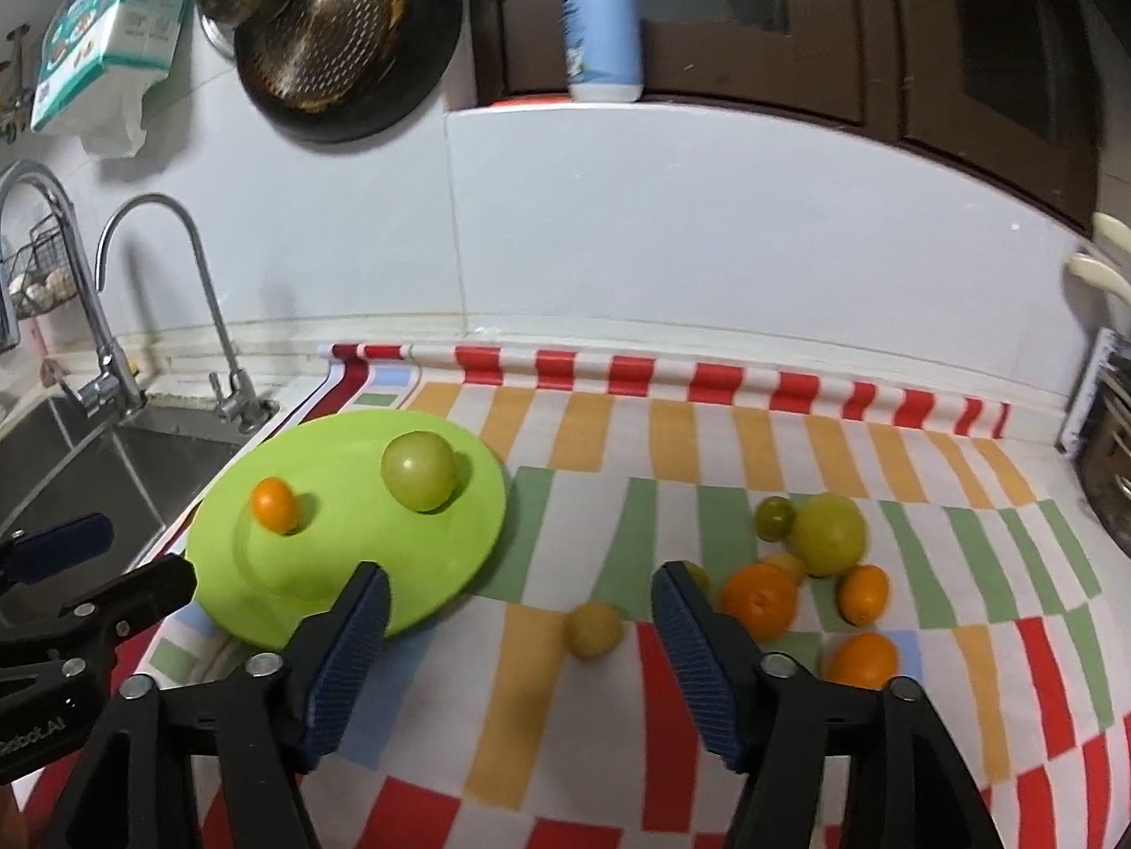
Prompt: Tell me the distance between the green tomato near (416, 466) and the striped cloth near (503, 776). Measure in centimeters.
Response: 17.9 cm.

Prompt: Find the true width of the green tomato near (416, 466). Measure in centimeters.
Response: 4.6 cm.

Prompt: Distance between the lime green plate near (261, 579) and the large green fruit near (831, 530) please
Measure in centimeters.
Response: 33.4 cm.

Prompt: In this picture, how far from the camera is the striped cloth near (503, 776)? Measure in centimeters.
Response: 17.1 cm.

